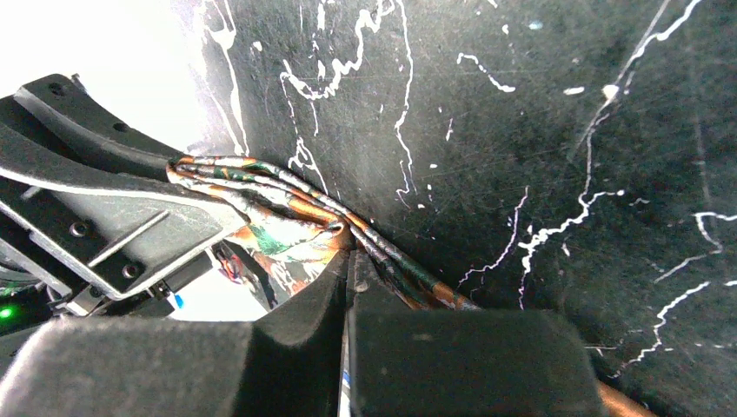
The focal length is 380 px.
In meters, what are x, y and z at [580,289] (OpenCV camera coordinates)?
(0.048, 0.018, 0.086)

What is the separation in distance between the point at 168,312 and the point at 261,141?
0.256 m

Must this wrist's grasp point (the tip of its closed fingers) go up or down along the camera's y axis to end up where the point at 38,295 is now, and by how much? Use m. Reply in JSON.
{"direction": "down", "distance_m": 0.040}

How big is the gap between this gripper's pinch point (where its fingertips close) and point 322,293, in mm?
53

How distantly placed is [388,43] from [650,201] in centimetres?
6.1

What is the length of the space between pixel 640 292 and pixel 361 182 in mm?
81

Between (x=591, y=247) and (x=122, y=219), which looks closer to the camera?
(x=591, y=247)

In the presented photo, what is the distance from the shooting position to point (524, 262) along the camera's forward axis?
9.3cm

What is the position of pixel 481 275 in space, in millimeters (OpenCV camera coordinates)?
(33, 18, 109)

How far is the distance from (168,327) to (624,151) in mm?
70

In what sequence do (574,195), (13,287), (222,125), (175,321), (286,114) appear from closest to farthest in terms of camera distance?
(175,321) → (574,195) → (286,114) → (222,125) → (13,287)

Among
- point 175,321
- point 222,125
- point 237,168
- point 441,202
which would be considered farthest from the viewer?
point 222,125

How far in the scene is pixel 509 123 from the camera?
2.95 inches

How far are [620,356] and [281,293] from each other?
0.279 m

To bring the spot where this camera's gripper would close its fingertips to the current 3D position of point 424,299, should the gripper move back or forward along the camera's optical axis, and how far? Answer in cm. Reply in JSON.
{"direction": "back", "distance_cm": 2.7}

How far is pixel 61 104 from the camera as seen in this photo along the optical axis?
0.177 metres

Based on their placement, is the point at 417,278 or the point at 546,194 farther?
the point at 417,278

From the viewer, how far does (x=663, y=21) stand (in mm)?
50

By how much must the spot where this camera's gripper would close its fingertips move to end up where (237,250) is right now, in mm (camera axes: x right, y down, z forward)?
(-112, 17, 194)

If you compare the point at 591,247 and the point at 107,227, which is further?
the point at 107,227

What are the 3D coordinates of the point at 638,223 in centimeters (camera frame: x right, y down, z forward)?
(4.9, 0.2, 6.7)

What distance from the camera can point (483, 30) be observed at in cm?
6.8

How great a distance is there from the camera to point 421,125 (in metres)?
0.092

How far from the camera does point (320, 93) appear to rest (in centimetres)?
11.5

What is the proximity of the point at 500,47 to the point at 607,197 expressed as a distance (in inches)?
1.33

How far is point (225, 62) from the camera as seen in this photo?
14.9 centimetres

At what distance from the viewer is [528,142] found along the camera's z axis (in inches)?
2.91
